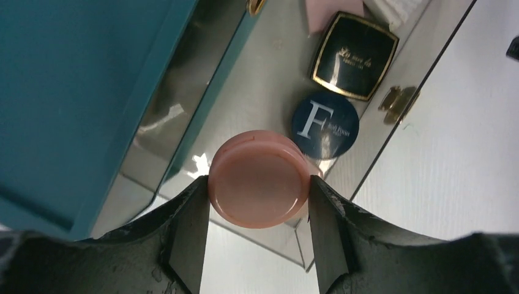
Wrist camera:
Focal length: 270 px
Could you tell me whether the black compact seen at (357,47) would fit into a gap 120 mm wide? Yep
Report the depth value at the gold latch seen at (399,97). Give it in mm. Around 223 mm
